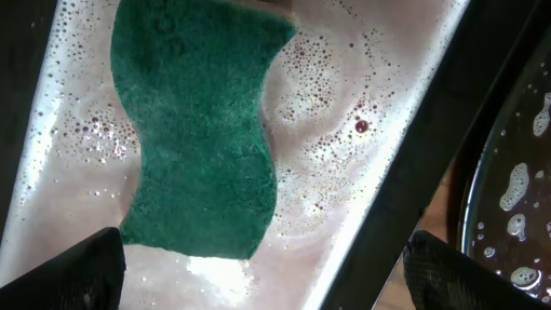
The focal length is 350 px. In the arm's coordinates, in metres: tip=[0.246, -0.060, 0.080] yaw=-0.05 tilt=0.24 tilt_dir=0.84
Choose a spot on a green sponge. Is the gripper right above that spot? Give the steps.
Green sponge: at (200, 123)
Going straight down, the gripper lands at: (239, 163)
Offset right in the image ≈ -0.016 m
Offset up in the image ≈ 0.019 m
Image right, in the arm's axes = (cos(yaw), sin(yaw)) = (cos(-0.05), sin(-0.05)) = (0.999, -0.050)
Image up, in the arm's axes = (-sin(yaw), cos(yaw)) = (0.050, 0.999)
Move = offset right × image right + offset up × image up = -0.016 × (0.999, -0.050) + 0.019 × (0.050, 0.999) = (-0.015, 0.020) m
Goal = tip + move = (0.246, -0.060) + (-0.015, 0.020) = (0.231, -0.040) m
Distance to move = √((-0.015)² + 0.020²) = 0.025 m
Lined up (within 0.02 m)? 0.025 ≥ 0.02, so no
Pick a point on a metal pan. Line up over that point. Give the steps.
Metal pan: at (425, 145)
Going straight down, the gripper lands at: (239, 163)
Offset right in the image ≈ 0.103 m
Offset up in the image ≈ -0.003 m
Image right, in the arm's axes = (cos(yaw), sin(yaw)) = (cos(-0.05), sin(-0.05)) = (0.999, -0.050)
Image up, in the arm's axes = (-sin(yaw), cos(yaw)) = (0.050, 0.999)
Move = offset right × image right + offset up × image up = 0.103 × (0.999, -0.050) + (-0.003) × (0.050, 0.999) = (0.103, -0.008) m
Goal = tip + move = (0.246, -0.060) + (0.103, -0.008) = (0.349, -0.068) m
Distance to move = √(0.103² + (-0.008)²) = 0.103 m
Lined up before the move (within 0.02 m)? 0.103 ≥ 0.02, so no
